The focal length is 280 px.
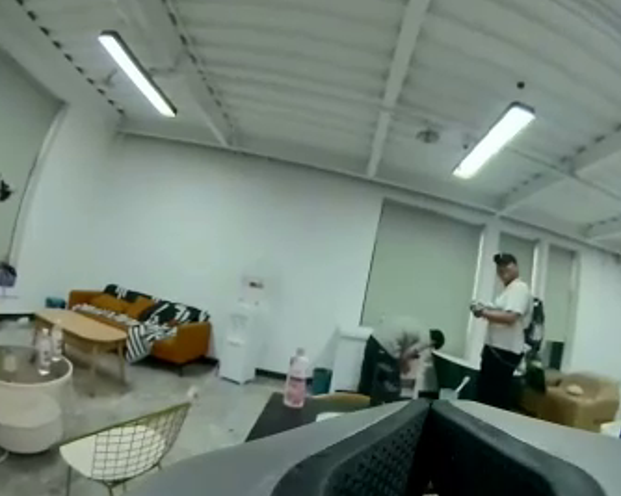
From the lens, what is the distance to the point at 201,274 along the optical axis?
11.577 ft

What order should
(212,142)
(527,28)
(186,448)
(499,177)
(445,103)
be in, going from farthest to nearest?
(212,142)
(499,177)
(445,103)
(186,448)
(527,28)

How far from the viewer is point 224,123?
10.616 ft

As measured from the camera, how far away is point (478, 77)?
153.1 cm

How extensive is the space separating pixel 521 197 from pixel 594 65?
1.904m

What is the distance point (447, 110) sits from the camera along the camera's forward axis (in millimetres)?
1991

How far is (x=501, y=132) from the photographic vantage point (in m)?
1.554

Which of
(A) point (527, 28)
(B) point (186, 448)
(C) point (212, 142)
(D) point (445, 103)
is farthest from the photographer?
(C) point (212, 142)

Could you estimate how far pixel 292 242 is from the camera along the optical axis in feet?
11.350

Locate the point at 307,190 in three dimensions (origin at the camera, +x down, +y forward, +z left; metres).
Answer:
(-0.705, 3.538, 0.048)

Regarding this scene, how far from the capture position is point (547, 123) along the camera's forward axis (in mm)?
1588

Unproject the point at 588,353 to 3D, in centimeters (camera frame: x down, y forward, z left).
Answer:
(163.5, 261.0, -399.8)

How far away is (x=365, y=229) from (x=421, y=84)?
1860mm

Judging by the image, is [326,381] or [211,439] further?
[326,381]

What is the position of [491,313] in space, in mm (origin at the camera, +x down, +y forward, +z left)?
(490, 1728, -1305)

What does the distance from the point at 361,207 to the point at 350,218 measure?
0.200m

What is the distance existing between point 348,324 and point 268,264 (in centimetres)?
116.5

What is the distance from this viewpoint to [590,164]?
152.5 centimetres

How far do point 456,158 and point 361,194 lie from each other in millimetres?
1253

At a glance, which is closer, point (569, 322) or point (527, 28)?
point (527, 28)

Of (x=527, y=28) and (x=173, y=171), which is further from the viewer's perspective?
(x=173, y=171)

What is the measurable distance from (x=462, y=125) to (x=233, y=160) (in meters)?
2.766

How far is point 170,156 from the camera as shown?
3800 mm
